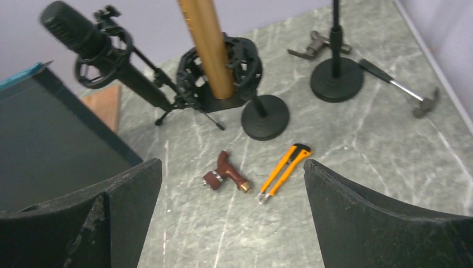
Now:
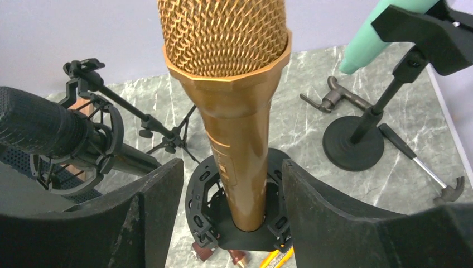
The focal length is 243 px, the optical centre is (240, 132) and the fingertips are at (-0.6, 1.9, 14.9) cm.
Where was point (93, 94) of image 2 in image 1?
[112, 26]
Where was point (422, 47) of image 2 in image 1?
out of view
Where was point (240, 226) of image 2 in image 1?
[218, 97]
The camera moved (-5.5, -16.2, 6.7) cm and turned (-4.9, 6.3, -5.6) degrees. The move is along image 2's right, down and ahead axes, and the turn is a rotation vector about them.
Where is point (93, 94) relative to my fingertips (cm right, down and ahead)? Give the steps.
Same point in image 1: (112, 26)
Lens distortion: small
Corrected for the turn = (112, 26) rotated by (4.9, -6.3, 5.6) degrees = (82, -23)
Parallax in y = -23 - 94 = -117 px
Pixels from centre = -23 - 132 = -155 px
Depth = (focal length · move down - pixels from centre · move ahead) / parallax = (243 · (-16.2) - (-155) · 6.7) / (-117) = (-3936.6 - (-1038.5)) / (-117) = -2898.1 / (-117) = 24.8 cm
Right of the camera ≈ -15.2 cm
Down from the camera ≈ -3.9 cm
Offset = (right, down, depth) - fingertips = (-15.2, -3.9, 24.8) - (-0.6, 1.9, 14.9) = (-14.6, -5.8, 9.9) cm
Between the fingers? no
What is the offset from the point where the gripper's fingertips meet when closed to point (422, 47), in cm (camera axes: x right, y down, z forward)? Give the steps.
Same point in image 1: out of view, so can't triangulate
Depth ≈ 19.3 cm
Right of the camera ≈ 14.7 cm
Down from the camera ≈ -6.9 cm
Offset = (right, down, depth) - fingertips = (14.7, -6.9, 19.3) - (-0.6, 1.9, 14.9) = (15.3, -8.8, 4.4) cm
Between the fingers? no
